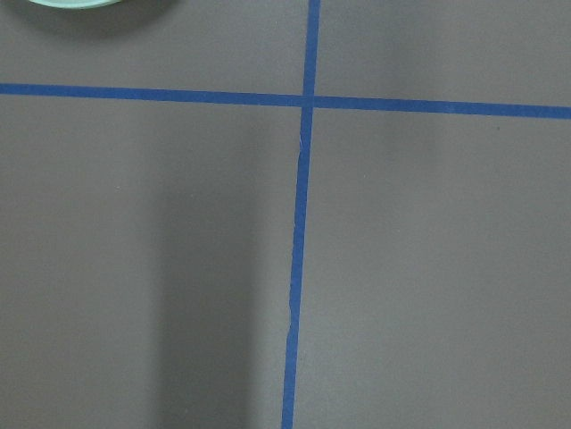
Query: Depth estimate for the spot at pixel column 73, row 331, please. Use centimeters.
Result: The camera is 38.4 centimeters from the spot at pixel column 73, row 331.
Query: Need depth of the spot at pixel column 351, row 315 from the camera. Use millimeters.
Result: Close to 370 millimeters.
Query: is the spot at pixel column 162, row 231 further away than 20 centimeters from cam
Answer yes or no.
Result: yes
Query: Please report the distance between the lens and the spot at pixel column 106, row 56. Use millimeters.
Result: It's 374 millimeters away.
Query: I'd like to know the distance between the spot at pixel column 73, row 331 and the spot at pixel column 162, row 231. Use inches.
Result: Just about 5.0 inches.
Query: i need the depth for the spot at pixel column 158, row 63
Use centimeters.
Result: I'd say 37.2 centimeters.
